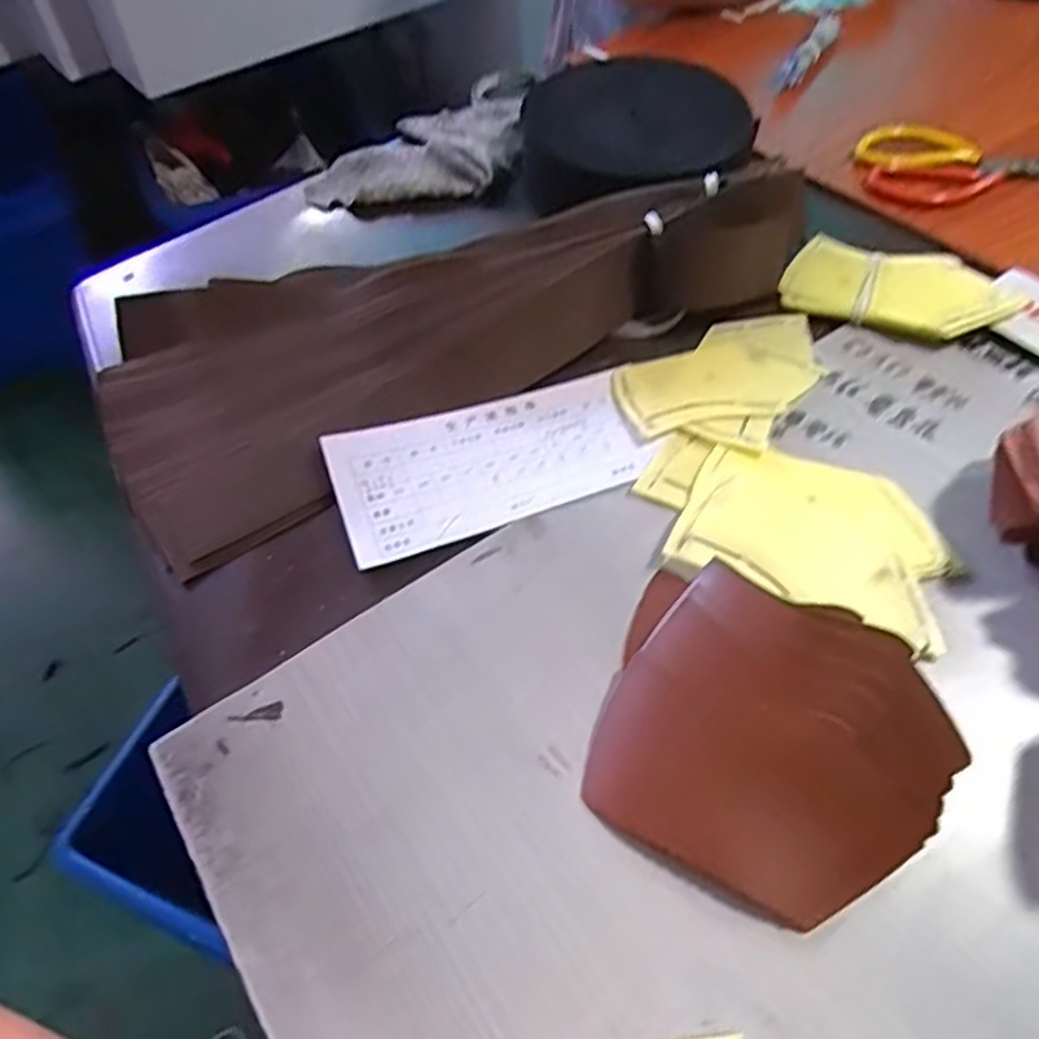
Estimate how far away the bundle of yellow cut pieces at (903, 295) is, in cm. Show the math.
Edges: (788, 264), (1019, 312)
Actual size ≈ 16.4 cm
Apparent size = √((1019 − 788)² + (312 − 264)²) = 236 px
Focal length ≈ 770 px
Depth = focal length × actual size ÷ apparent size = 770 × 16.4 ÷ 236 = 53.5 cm
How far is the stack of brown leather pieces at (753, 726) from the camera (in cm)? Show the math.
Edges: (620, 667), (934, 832)
Actual size ≈ 15.9 cm
Apparent size = √((934 − 620)² + (832 − 667)²) = 355 px
Depth = focal length × actual size ÷ apparent size = 770 × 15.9 ÷ 355 = 34.5 cm
